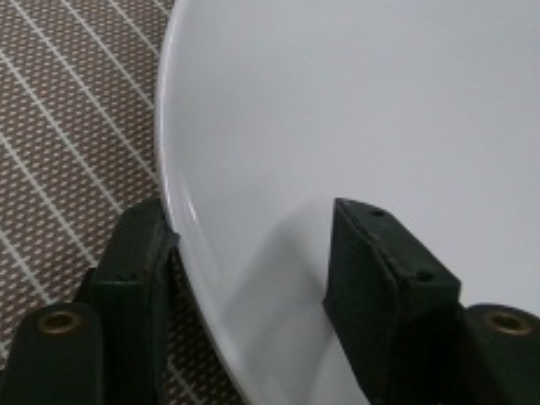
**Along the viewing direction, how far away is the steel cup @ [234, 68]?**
No steel cup in view, so I can't say.

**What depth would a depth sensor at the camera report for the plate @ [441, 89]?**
Approximately 0.16 m

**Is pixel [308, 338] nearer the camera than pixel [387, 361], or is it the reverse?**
Pixel [387, 361]

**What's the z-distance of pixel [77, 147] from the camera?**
Approximately 0.12 m

